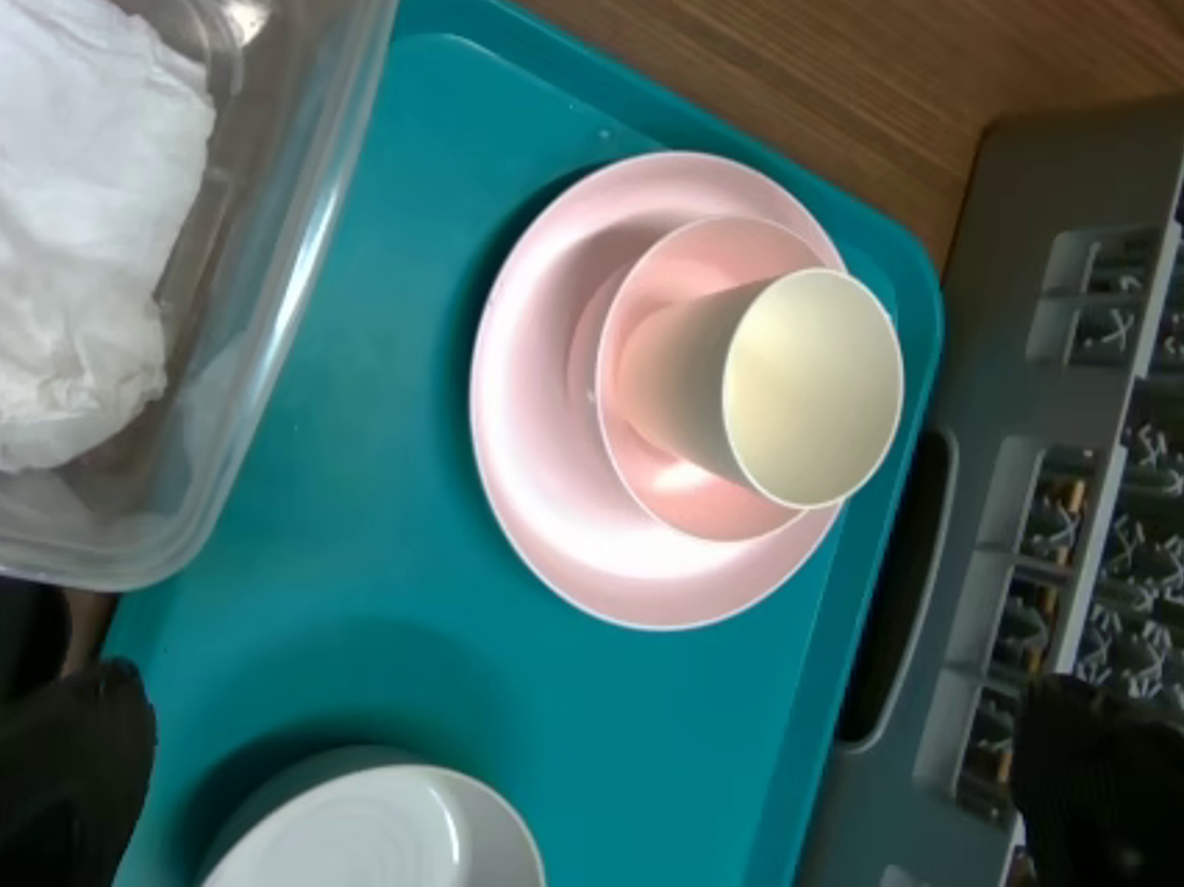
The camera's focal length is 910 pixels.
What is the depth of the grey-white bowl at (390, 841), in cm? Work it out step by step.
True size ≈ 9.6 cm
Edges: (232, 816), (518, 816)
Size in pixels = 518 - 232 = 286 px
Depth = focal length * true size / size in pixels = 910 * 9.6 / 286 = 30.5 cm
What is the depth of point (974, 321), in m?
0.428
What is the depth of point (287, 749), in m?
0.310
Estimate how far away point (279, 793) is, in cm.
29.5
